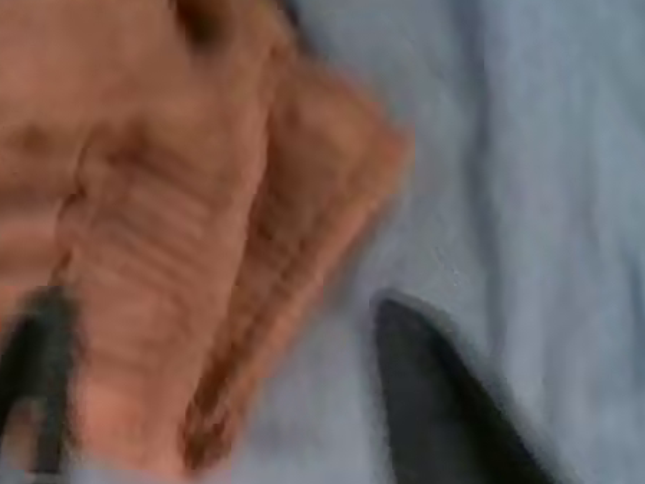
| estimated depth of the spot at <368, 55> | 0.237 m |
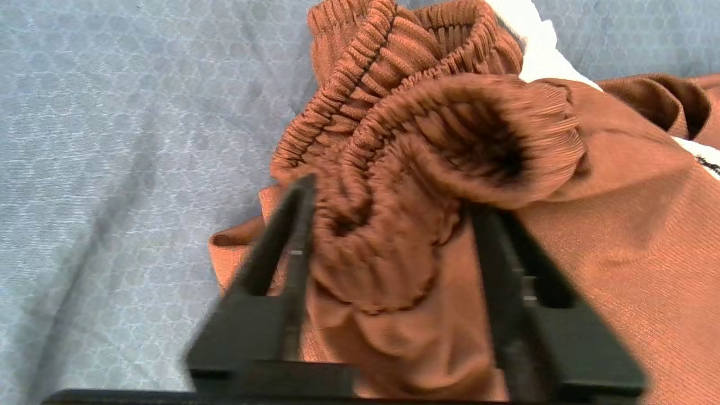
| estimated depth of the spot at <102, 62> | 0.129 m |
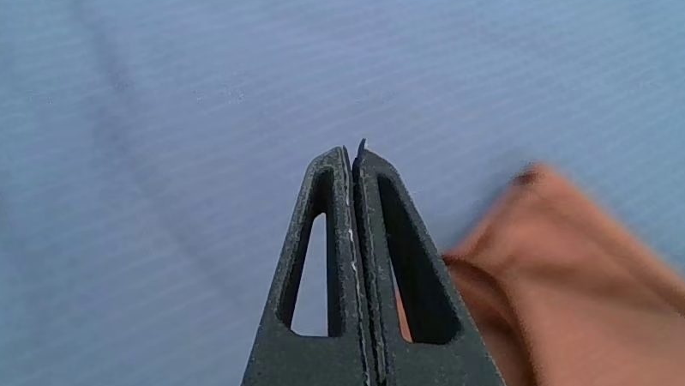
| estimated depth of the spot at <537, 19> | 0.342 m |
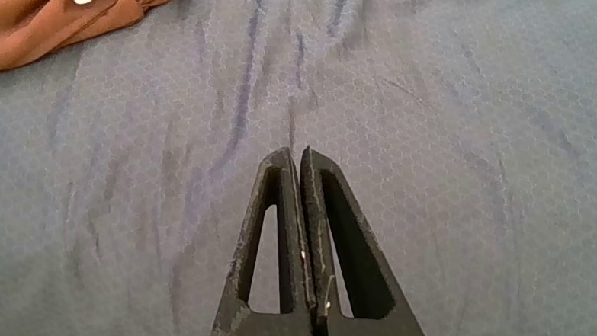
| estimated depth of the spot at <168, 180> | 0.274 m |
